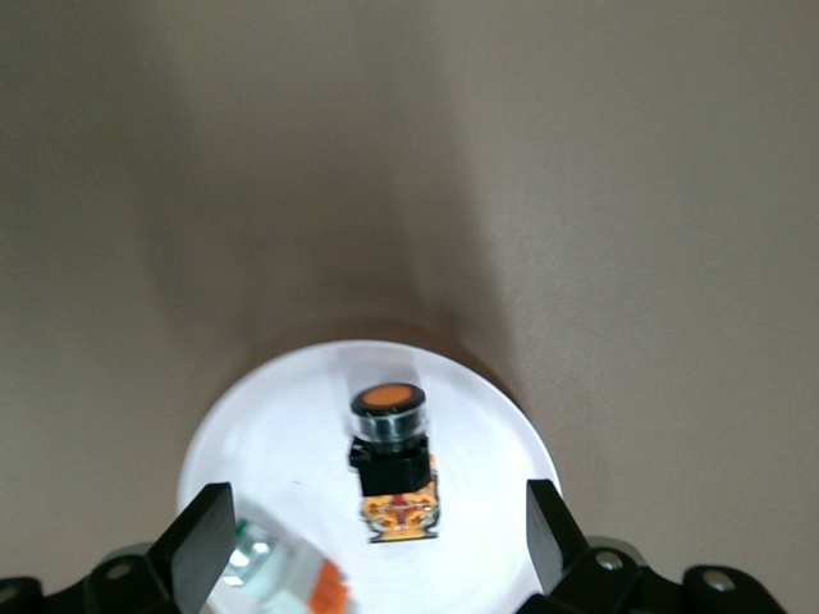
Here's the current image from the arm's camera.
- State the lateral offset of the white plate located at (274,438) with respect to the gripper tips.
A. left: 0.06 m
B. right: 0.06 m
- A
- How far ahead, along the approach direction, is the white plate from the gripper fingers?
A. 0.04 m
B. 0.38 m
C. 0.08 m
D. 0.18 m
- C
